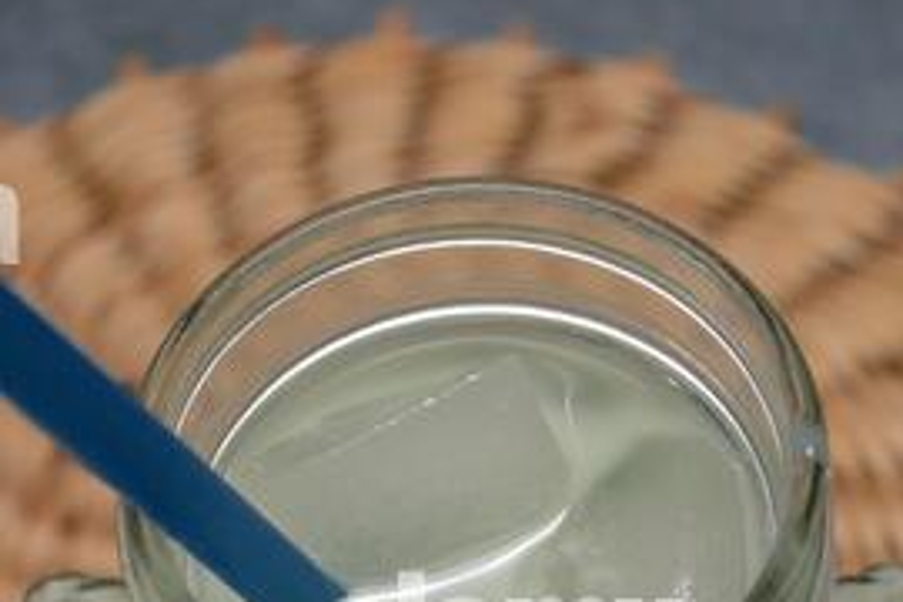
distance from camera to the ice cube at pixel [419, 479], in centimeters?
47
